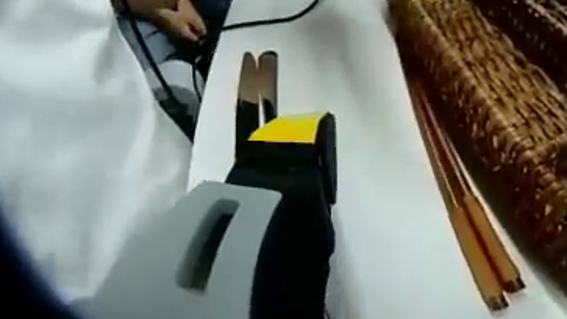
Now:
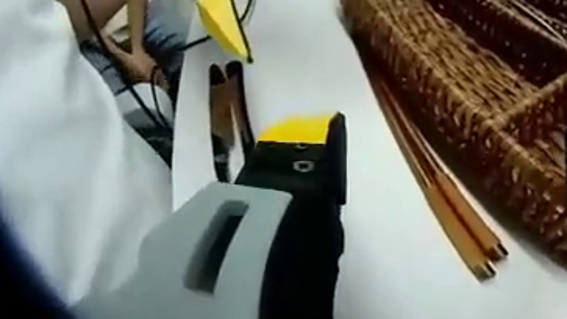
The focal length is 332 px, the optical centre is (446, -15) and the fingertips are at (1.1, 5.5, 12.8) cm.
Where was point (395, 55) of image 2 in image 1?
[437, 63]
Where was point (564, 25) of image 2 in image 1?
out of view
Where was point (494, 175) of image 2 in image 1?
[524, 204]
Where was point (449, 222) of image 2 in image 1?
[470, 248]
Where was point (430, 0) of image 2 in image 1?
[479, 5]
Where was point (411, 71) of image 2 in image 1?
[452, 81]
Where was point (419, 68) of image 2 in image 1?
[460, 78]
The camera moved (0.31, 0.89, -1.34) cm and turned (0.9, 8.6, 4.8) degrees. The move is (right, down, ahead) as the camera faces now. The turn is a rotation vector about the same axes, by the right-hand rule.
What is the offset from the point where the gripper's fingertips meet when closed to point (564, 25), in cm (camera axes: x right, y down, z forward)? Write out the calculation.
Match in image 1: out of view, so can't triangulate
Depth ≈ 29.0 cm
Right of the camera ≈ 10.9 cm
Down from the camera ≈ 3.7 cm
From the fingertips = (right, down, depth) - fingertips = (10.9, 3.7, 29.0) - (1.1, 5.5, 12.8) = (9.8, -1.8, 16.2) cm
If I closed now, would that point be between the fingertips? no
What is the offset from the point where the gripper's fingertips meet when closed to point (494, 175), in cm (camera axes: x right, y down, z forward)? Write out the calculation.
Match in image 1: (524, 204)
Lens distortion: too large to triangulate
Depth ≈ 14.5 cm
Right of the camera ≈ 2.4 cm
Down from the camera ≈ 9.6 cm
From the fingertips = (right, down, depth) - fingertips = (2.4, 9.6, 14.5) - (1.1, 5.5, 12.8) = (1.3, 4.1, 1.7) cm
If I closed now, would that point be between the fingertips? no
